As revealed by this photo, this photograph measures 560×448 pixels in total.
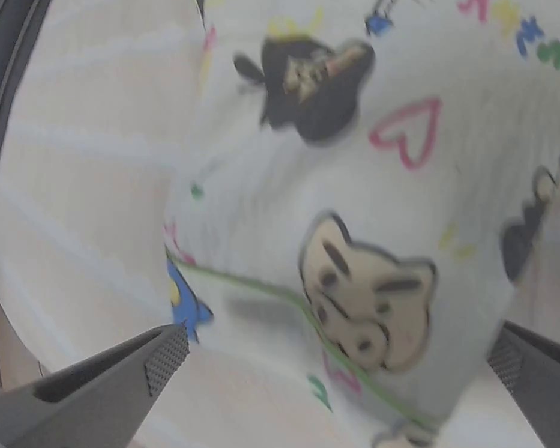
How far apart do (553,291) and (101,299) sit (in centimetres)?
23.9

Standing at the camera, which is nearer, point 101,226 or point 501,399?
point 501,399

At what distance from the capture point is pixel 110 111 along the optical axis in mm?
207

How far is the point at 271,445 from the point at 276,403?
24 millimetres

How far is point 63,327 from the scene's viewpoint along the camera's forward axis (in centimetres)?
22.3

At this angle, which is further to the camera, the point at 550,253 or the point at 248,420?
the point at 248,420

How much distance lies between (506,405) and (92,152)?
281 mm

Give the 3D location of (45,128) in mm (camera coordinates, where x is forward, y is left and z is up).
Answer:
(282, 252, 90)

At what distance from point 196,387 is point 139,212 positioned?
3.94 inches

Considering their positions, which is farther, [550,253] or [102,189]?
[102,189]

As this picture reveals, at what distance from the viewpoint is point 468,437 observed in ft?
0.307

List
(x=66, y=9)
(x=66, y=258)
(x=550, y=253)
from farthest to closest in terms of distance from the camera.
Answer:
(x=66, y=9), (x=66, y=258), (x=550, y=253)

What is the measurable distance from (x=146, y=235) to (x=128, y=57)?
5.48 inches

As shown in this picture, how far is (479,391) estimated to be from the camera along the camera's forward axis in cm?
9.3

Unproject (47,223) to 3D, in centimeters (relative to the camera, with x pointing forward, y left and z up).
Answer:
(24.9, 20.8, -0.6)

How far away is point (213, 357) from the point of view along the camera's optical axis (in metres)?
0.147

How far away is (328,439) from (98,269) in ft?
0.560

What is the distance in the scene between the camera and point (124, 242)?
18.4cm

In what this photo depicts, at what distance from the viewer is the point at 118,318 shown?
0.185 metres

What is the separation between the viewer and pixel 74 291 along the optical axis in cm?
21.5

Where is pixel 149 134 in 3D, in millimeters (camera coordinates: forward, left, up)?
(180, 81, 52)

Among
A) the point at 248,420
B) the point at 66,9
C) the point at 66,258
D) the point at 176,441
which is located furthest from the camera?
the point at 66,9

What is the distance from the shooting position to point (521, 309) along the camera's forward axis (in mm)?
88
